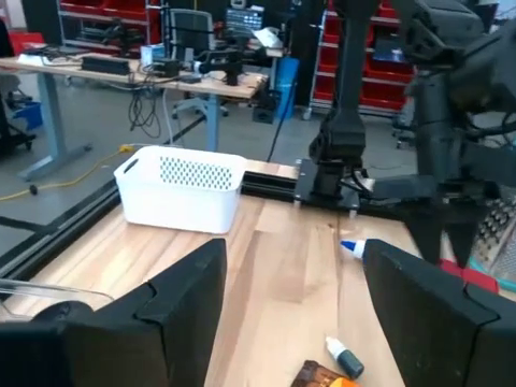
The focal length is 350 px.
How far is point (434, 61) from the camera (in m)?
0.358
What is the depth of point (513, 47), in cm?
28.9
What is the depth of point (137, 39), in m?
2.578
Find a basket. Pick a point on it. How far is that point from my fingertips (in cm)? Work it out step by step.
Where the fingertips would meet: at (298, 257), depth: about 11.0 cm
Basket: at (181, 192), depth: about 52.5 cm
Forward = object depth - fingertip depth = 52.5 - 11.0 = 41.5 cm
Right of the fingertips: about -13.8 cm
Down from the fingertips: about -2.5 cm
Distance = sqrt(forward^2 + right^2 + down^2) = sqrt(41.5^2 + (-13.8)^2 + (-2.5)^2) = 43.8 cm
